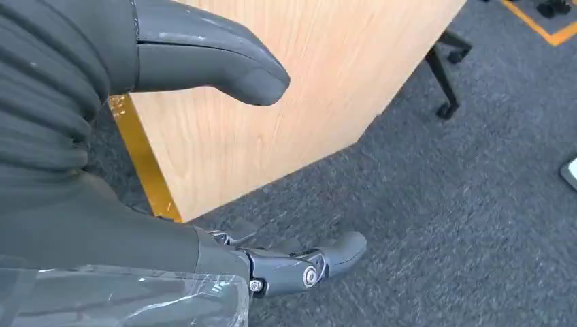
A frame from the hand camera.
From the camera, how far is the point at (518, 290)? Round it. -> 0.95 m
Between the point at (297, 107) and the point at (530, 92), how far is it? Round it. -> 1.53 m
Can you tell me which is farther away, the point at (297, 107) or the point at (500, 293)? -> The point at (500, 293)
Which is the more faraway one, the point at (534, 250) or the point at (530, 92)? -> The point at (530, 92)
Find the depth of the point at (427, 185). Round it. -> 1.05 m
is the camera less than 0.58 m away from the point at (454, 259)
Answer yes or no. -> No
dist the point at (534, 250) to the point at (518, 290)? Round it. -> 0.19 m
